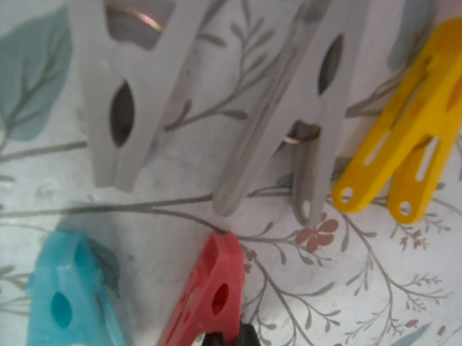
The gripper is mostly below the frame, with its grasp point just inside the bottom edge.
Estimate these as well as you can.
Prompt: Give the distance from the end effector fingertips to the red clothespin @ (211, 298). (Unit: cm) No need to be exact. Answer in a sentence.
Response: The red clothespin @ (211, 298) sits 3 cm from the gripper's fingertips.

